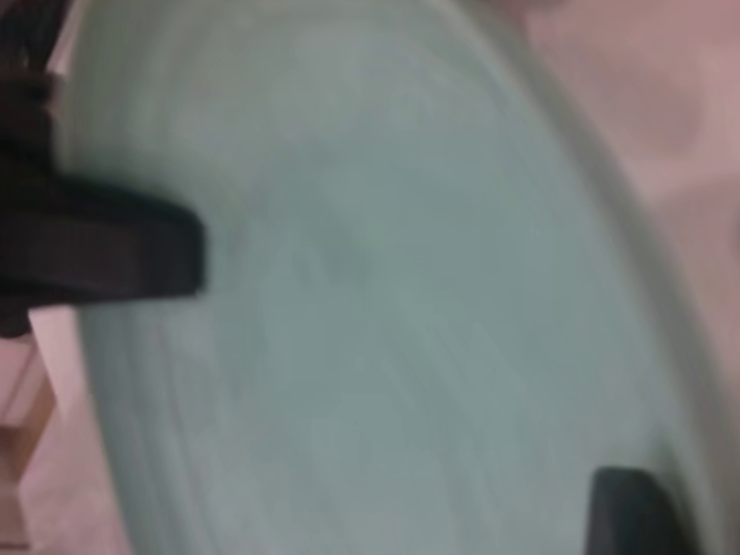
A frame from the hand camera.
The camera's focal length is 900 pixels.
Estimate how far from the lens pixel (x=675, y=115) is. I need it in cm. 29.8cm
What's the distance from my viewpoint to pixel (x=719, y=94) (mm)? 287mm
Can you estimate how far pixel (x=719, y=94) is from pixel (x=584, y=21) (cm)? 7.1cm
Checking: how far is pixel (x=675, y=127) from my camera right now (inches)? 11.7in
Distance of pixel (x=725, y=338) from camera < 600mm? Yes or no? yes
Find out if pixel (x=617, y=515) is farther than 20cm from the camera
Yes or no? no
